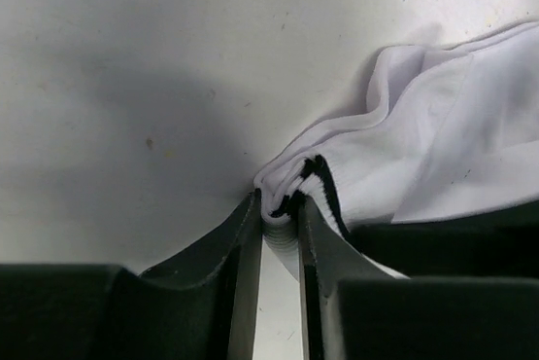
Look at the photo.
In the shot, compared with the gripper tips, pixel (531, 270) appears lower.
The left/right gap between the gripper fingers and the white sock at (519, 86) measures 13.1 cm to the right.
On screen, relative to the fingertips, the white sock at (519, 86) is higher.
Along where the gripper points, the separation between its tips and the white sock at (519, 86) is 8.8 cm.
